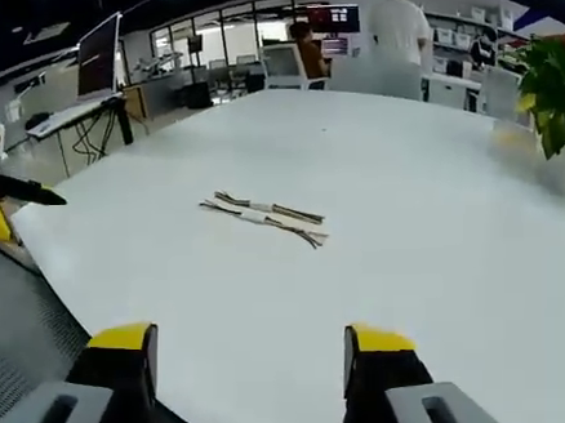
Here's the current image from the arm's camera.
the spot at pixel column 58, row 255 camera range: 279mm
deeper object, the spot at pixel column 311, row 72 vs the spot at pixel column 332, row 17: The spot at pixel column 332, row 17
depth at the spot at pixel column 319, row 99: 967mm
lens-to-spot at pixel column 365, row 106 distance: 858mm
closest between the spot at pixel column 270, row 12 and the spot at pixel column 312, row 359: The spot at pixel column 312, row 359
